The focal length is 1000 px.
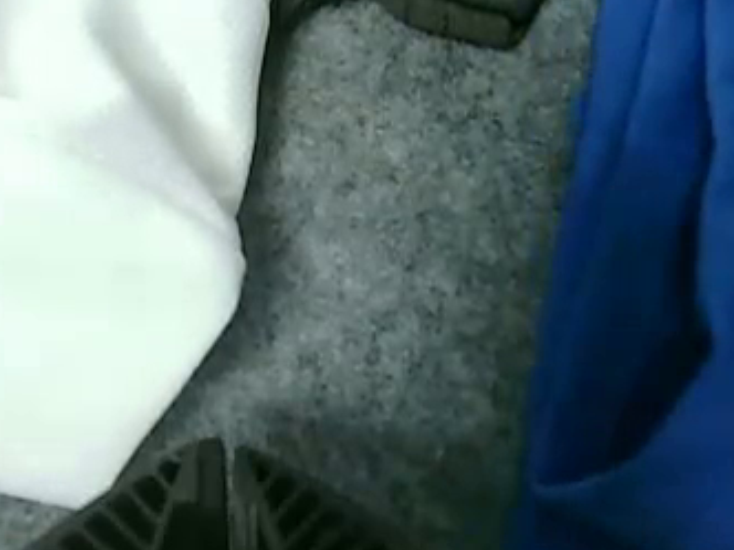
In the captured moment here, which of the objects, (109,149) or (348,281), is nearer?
(109,149)

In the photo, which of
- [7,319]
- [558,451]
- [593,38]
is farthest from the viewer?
[593,38]

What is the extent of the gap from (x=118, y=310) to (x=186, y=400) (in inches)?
1.34

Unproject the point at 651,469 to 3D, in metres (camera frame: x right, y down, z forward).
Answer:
(0.042, 0.029, 0.154)

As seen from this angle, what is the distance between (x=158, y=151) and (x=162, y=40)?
23 millimetres

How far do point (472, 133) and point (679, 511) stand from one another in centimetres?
7.0

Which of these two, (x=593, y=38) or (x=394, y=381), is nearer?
(x=394, y=381)

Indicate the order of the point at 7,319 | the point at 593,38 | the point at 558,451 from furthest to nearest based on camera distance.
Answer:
the point at 593,38 → the point at 558,451 → the point at 7,319

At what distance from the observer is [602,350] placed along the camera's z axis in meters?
0.17

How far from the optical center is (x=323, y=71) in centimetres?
17.6

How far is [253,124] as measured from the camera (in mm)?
152

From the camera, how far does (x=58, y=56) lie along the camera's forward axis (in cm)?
13.1

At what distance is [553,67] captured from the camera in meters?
0.18

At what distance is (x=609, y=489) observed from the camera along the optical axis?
15.3cm

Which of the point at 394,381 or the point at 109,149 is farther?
the point at 394,381

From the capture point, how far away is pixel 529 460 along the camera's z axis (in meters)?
0.16

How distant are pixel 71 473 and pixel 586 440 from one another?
0.08 metres

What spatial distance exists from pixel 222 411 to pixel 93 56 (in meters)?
0.06

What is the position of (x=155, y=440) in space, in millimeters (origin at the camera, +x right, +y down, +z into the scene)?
(-33, 26, 154)

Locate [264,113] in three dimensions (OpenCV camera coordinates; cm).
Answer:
(-1.8, -2.8, 17.2)

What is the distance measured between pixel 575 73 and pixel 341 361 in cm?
6.8

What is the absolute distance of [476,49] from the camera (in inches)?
7.15

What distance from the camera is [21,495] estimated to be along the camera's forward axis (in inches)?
5.28
